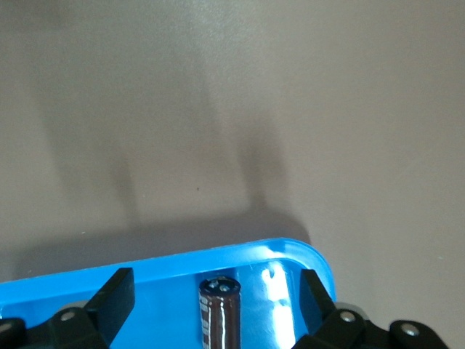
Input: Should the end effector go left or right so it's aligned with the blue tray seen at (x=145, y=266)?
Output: Hmm, left.
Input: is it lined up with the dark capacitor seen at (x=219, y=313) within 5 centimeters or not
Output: yes
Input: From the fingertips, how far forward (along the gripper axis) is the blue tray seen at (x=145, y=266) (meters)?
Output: About 0.014 meters.
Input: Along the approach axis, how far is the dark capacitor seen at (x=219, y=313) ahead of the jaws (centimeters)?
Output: 1.8 centimeters from the fingertips.
